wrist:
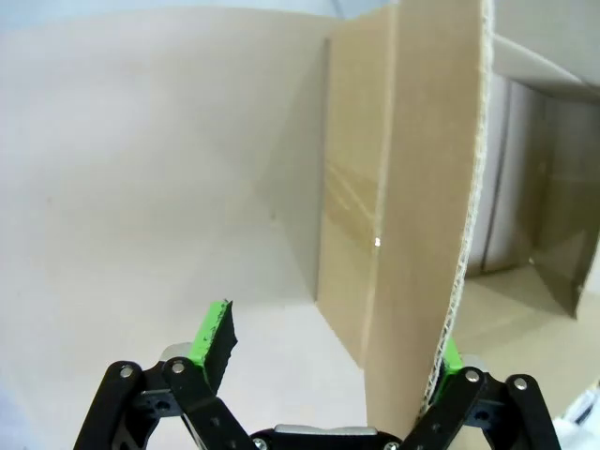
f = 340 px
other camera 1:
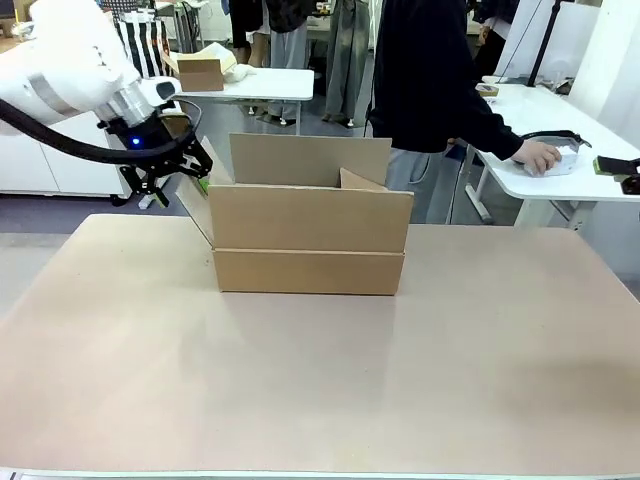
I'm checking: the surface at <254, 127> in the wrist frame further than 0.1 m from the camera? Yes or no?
yes

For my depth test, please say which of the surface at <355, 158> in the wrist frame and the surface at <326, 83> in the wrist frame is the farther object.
the surface at <326, 83> in the wrist frame

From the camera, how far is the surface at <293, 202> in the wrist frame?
0.292 m

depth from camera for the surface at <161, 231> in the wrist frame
0.263 m

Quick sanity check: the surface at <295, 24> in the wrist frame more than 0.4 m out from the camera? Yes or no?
no

